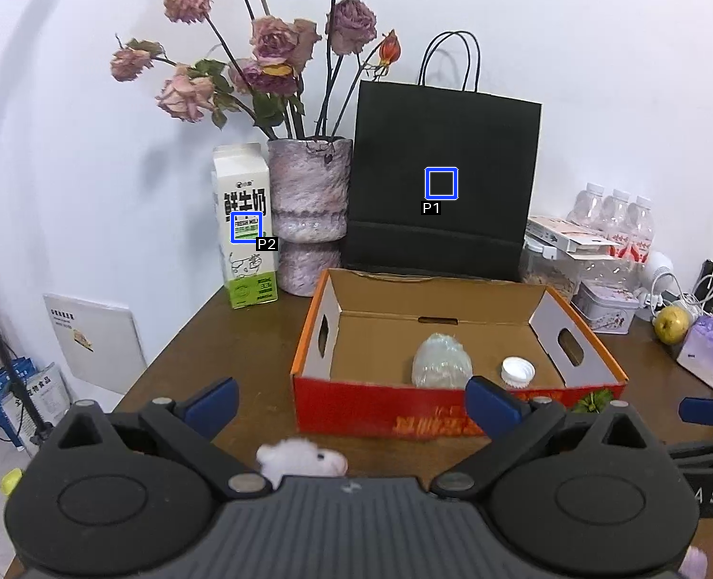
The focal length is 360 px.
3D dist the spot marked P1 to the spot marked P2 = 27.4 cm
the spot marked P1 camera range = 46.1 cm
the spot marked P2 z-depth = 46.8 cm
